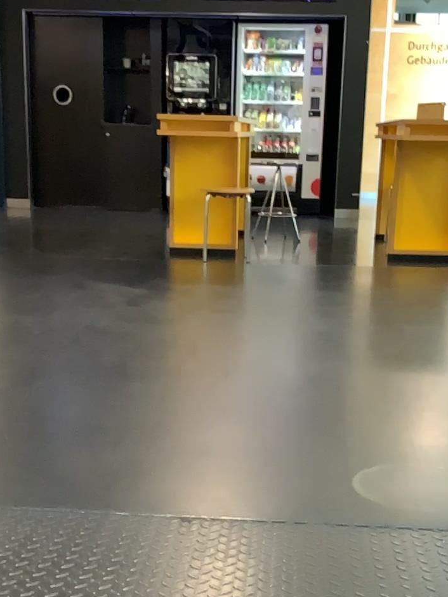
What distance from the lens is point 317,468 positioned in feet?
8.33

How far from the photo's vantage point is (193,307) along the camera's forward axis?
4.75 meters

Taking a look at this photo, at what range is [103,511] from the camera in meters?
2.22

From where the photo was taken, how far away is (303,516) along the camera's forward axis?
7.29 feet

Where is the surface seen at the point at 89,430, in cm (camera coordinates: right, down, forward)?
(-38, 37, 282)

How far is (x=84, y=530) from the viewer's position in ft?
6.93

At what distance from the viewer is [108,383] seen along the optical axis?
3339mm

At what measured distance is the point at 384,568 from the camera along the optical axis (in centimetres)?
195

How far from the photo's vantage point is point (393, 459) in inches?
103

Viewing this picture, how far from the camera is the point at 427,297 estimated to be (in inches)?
197
